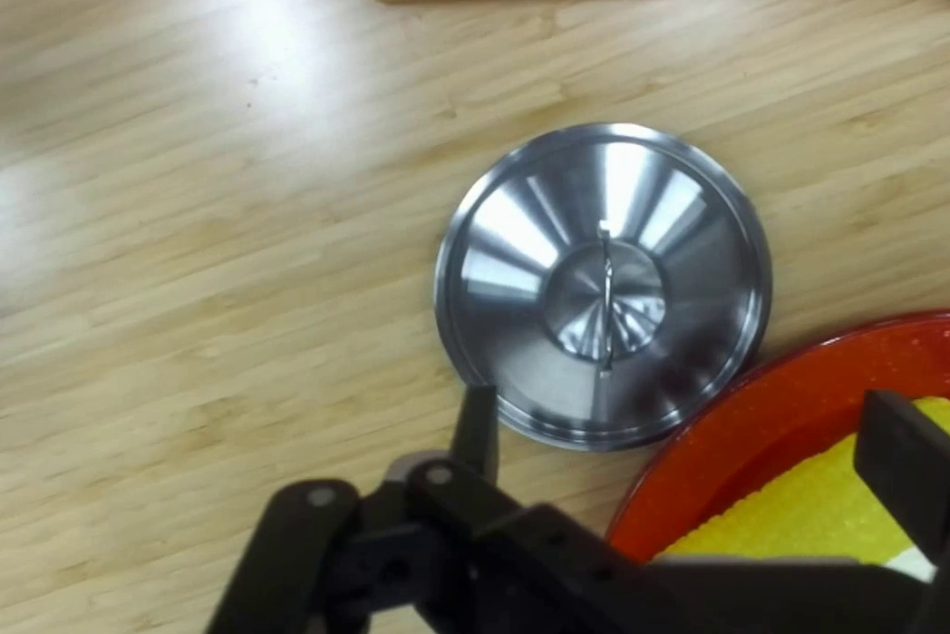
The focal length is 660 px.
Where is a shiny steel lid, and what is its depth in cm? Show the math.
Location: (605, 279)
Edges: (492, 169), (711, 397)
Apparent size = √((711 − 492)² + (397 − 169)²) = 316 px
Actual size ≈ 12.1 cm
Distance = focal length × actual size ÷ apparent size = 660 × 12.1 ÷ 316 = 25.3 cm
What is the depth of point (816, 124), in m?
0.237
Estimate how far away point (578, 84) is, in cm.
22.7
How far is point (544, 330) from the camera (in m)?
0.251
